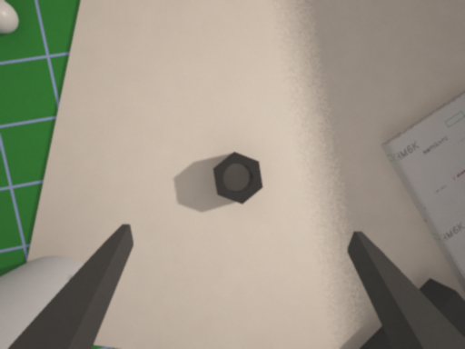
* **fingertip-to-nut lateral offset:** 13 mm to the right
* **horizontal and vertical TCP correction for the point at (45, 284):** 133 mm to the left, then 64 mm down
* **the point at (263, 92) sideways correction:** 24 mm to the right
